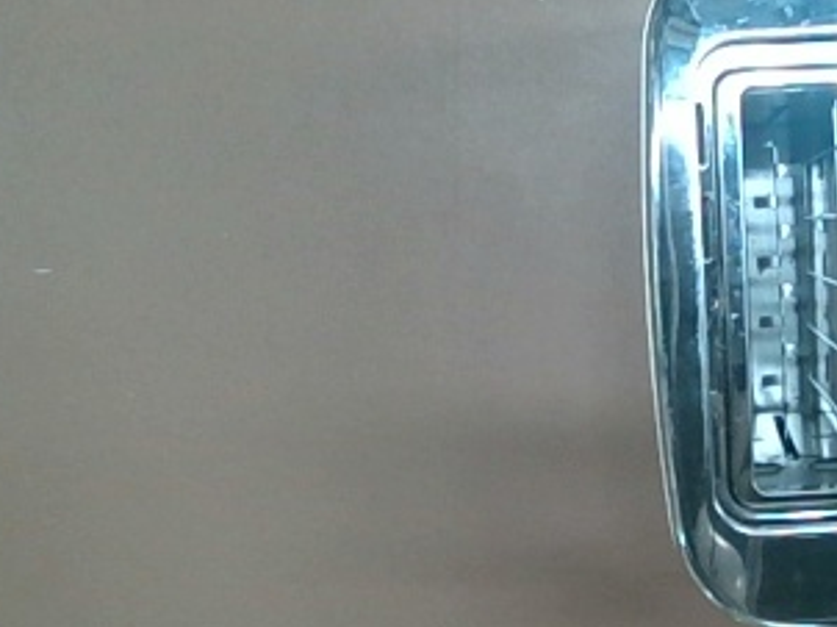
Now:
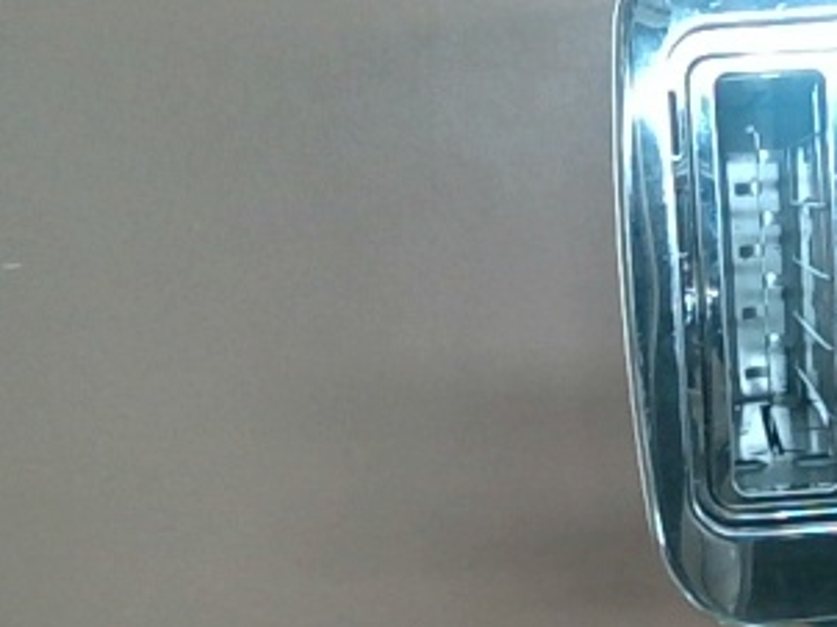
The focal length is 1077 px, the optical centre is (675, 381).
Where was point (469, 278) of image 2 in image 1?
[490, 289]
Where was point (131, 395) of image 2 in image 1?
[156, 399]
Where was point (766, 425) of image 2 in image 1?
[780, 433]
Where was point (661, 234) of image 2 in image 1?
[686, 240]
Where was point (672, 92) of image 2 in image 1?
[699, 105]
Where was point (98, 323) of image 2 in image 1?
[125, 328]
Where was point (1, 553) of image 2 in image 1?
[23, 553]
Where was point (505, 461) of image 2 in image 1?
[522, 469]
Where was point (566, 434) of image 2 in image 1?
[582, 442]
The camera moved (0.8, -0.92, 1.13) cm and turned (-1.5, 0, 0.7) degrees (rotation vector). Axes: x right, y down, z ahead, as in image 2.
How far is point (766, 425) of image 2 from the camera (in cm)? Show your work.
Match in image 1: (780, 433)
Lens distortion: small
Without the rotation = (780, 433) rotated by (1.5, 0, -0.7) degrees = (780, 403)
Parallax in y = 403 - 425 = -22 px
Pixels from centre = 403 - 381 = 22 px
Depth = (focal length * move down - pixels from centre * move ahead) / parallax = (1077 * (-0.92) - 22 * 1.13) / (-22) = (-990.84 - 24.86) / (-22) = -1015.7 / (-22) = 46.2 cm
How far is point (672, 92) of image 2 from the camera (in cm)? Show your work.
Match in image 1: (699, 105)
Lens distortion: small
Without the rotation = (699, 105) rotated by (1.5, 0, -0.7) degrees = (696, 74)
Parallax in x = 696 - 672 = 24 px
Pixels from centre = 696 - 675 = 21 px
Depth = (focal length * move right - pixels from centre * move ahead) / parallax = (1077 * 0.8 - 21 * 1.13) / 24 = (861.6 - 23.73) / 24 = 837.87 / 24 = 34.9 cm
